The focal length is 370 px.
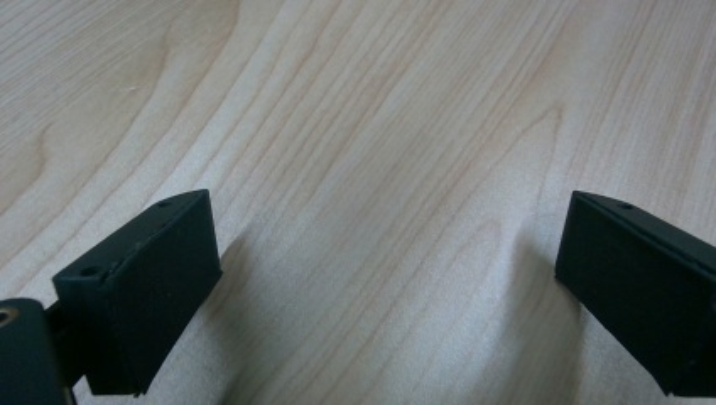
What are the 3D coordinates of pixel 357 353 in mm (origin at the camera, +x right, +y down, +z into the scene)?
(0, 37, 89)

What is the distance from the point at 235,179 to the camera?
108mm

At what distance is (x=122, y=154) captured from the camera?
11.2cm

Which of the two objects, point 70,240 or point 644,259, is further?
point 70,240

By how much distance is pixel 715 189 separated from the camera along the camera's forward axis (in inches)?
4.23

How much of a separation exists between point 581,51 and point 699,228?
6.9cm

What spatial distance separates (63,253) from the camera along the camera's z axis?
0.325 ft

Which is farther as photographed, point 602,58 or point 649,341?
point 602,58

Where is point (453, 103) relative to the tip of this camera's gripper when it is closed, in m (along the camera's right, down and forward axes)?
(0.021, -0.034, 0.009)

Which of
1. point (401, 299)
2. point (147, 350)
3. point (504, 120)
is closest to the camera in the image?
point (147, 350)

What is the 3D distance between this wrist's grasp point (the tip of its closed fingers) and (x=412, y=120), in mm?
30

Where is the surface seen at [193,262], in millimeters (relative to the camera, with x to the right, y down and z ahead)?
(-35, 13, 77)

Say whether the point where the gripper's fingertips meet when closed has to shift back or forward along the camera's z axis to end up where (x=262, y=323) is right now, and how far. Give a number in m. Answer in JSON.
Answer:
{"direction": "back", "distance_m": 0.020}

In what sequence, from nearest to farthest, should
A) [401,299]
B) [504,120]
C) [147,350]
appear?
[147,350]
[401,299]
[504,120]

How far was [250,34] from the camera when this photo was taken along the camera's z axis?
13.3cm

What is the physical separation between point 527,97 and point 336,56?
0.218 feet

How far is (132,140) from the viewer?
11.4 centimetres

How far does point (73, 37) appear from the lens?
0.433 ft

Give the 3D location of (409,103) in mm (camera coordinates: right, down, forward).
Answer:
(17, -32, 120)

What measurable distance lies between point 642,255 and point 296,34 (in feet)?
0.401

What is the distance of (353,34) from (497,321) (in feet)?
0.349

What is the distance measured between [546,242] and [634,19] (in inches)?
4.03

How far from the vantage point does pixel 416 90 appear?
0.402 feet

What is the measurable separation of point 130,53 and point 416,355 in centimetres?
13.7

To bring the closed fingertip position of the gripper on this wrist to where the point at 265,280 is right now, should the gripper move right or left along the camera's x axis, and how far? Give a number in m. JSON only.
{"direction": "left", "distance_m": 0.034}

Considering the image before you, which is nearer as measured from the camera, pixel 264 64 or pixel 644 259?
pixel 644 259

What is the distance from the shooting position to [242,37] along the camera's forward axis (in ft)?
0.434
